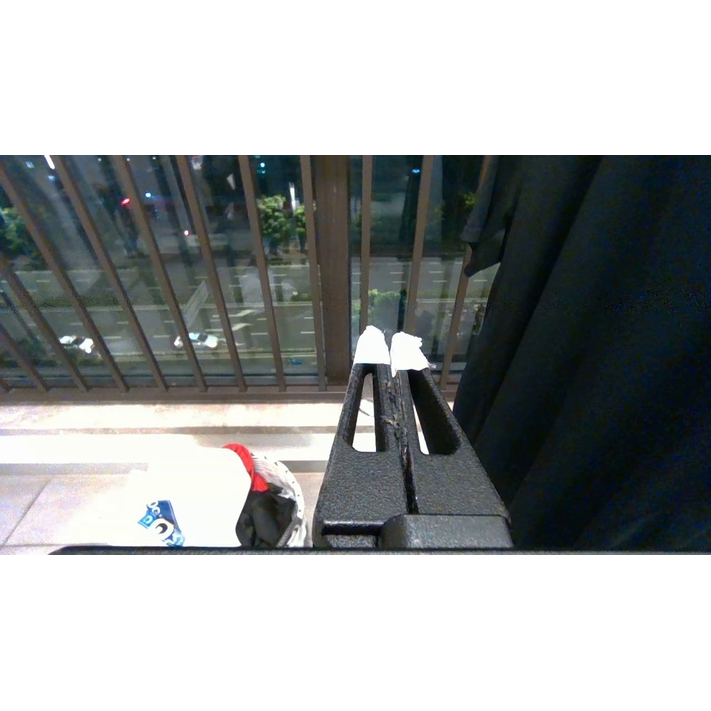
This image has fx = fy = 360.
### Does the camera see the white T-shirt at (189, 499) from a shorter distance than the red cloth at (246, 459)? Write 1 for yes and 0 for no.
1

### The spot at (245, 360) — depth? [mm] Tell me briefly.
About 1116 mm.

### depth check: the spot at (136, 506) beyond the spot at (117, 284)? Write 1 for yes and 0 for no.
0

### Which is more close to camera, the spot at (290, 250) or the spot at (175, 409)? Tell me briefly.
The spot at (290, 250) sits closer.

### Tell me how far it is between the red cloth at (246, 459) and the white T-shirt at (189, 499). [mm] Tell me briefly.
Close to 167 mm.

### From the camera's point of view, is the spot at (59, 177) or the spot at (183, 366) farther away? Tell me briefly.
The spot at (183, 366).

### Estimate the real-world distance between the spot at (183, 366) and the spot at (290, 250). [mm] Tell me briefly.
Around 530 mm, point to point.

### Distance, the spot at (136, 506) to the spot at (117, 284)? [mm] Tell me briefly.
Best guess: 546 mm.

